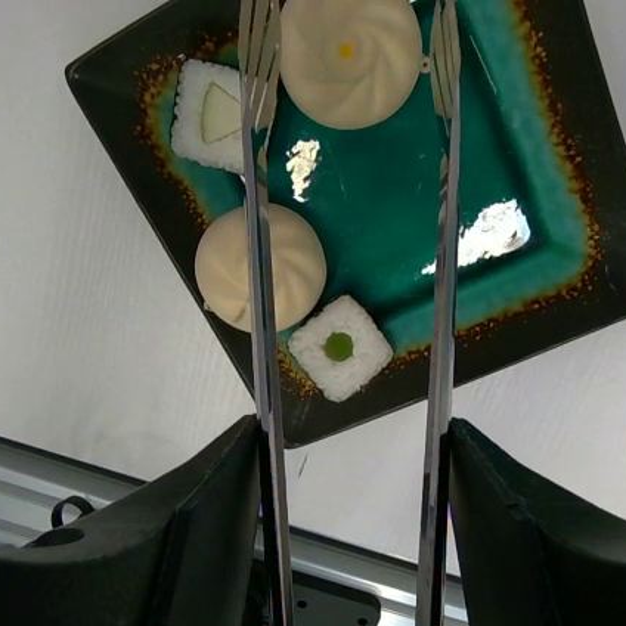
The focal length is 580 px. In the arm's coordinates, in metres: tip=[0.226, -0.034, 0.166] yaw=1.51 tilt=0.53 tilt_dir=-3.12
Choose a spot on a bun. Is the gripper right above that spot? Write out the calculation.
Bun: pixel (350, 59)
Where the gripper would land: (375, 303)
Error right in the picture: about -0.010 m
Error up in the picture: about 0.104 m
Picture right, in the arm's axes = (cos(yaw), sin(yaw)) = (cos(1.51), sin(1.51)) = (0.061, 0.998)
Picture up, in the arm's axes = (-sin(yaw), cos(yaw)) = (-0.998, 0.061)
Move = error right * picture right + error up * picture up = -0.010 * (0.061, 0.998) + 0.104 * (-0.998, 0.061) = (-0.104, -0.004) m
Goal = tip + move = (0.226, -0.034) + (-0.104, -0.004) = (0.122, -0.038) m
Distance to move = sqrt((-0.104)^2 + (-0.004)^2) = 0.104 m
Lined up (within 0.02 m)? 0.104 >= 0.02, so no
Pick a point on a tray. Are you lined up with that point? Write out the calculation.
Tray: pixel (600, 281)
Where the gripper would land: (375, 303)
Error right in the picture: about 0.106 m
Error up in the picture: about 0.016 m
Picture right, in the arm's axes = (cos(yaw), sin(yaw)) = (cos(1.51), sin(1.51)) = (0.061, 0.998)
Picture up, in the arm's axes = (-sin(yaw), cos(yaw)) = (-0.998, 0.061)
Move = error right * picture right + error up * picture up = 0.106 * (0.061, 0.998) + 0.016 * (-0.998, 0.061) = (-0.010, 0.107) m
Goal = tip + move = (0.226, -0.034) + (-0.010, 0.107) = (0.216, 0.073) m
Distance to move = sqrt((-0.010)^2 + 0.107^2) = 0.107 m
Lined up (within 0.02 m)? 0.107 >= 0.02, so no
